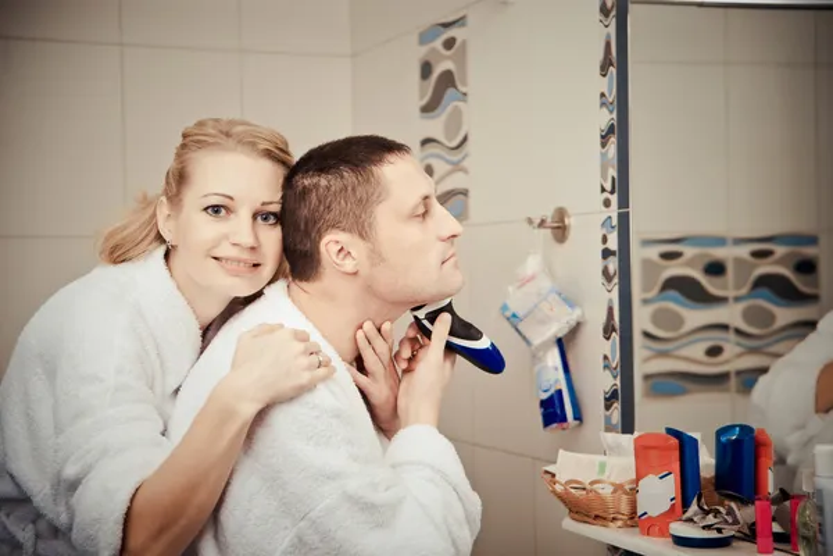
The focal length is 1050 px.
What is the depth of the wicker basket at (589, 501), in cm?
159.6
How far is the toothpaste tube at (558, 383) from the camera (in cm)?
181.5
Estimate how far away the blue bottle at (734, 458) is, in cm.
154.4
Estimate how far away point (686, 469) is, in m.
1.567
